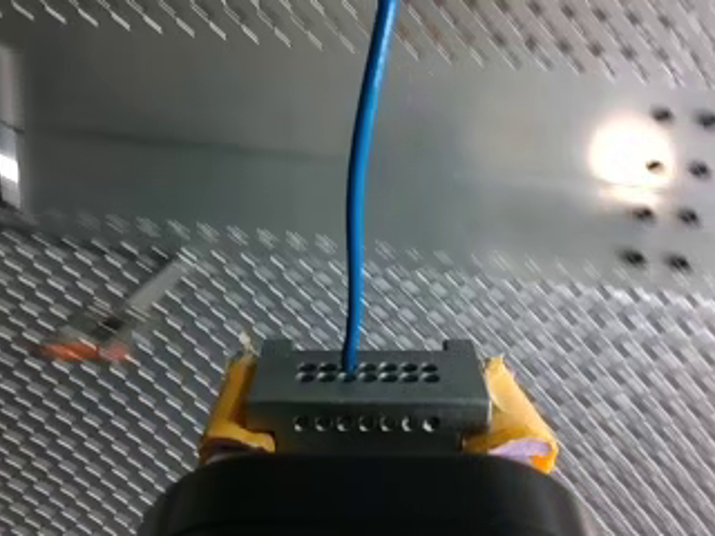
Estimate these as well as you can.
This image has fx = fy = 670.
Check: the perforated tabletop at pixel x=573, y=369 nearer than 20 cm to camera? No
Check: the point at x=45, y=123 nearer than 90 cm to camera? Yes
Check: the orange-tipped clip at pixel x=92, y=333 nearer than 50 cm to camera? Yes
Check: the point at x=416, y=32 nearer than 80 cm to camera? Yes
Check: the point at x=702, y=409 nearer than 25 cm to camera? No
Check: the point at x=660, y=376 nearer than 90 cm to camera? Yes
